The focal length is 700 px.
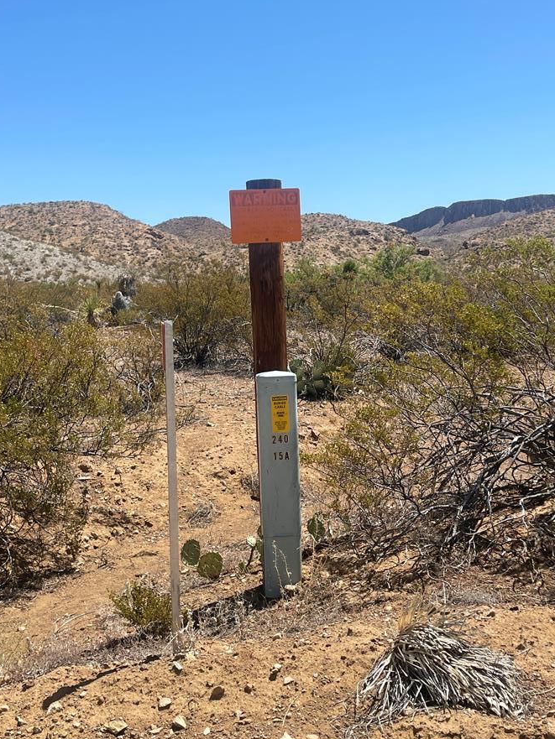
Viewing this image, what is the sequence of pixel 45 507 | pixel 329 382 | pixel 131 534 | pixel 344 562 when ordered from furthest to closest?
pixel 329 382 → pixel 131 534 → pixel 45 507 → pixel 344 562

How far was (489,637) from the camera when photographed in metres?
3.30

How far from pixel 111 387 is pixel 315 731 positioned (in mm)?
5057

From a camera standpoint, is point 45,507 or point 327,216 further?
point 327,216

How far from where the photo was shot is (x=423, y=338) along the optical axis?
6302mm

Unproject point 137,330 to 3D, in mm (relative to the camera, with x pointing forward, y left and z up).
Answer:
(11162, 2236, 632)

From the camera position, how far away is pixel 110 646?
4173 mm

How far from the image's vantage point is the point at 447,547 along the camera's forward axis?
4.43 meters

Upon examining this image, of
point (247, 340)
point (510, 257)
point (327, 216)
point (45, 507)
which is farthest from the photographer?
point (327, 216)

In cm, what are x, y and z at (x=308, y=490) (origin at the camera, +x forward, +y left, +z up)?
(723, -32, -124)

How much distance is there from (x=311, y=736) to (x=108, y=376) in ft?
17.4

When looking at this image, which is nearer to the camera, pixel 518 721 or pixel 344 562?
pixel 518 721

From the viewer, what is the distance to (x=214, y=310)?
14242 mm

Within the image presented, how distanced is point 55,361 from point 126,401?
1.74 metres

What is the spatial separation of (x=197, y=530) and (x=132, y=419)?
1736 mm

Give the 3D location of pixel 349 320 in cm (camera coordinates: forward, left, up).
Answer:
(1250, -130, 89)

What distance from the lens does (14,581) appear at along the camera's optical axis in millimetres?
5837

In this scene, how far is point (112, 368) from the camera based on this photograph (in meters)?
10.5

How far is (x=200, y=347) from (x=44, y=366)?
814 cm

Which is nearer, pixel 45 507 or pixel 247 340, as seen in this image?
pixel 45 507

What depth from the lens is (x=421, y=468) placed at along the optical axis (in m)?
5.14

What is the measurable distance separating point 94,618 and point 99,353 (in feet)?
9.33

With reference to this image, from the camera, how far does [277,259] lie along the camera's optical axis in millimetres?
4832
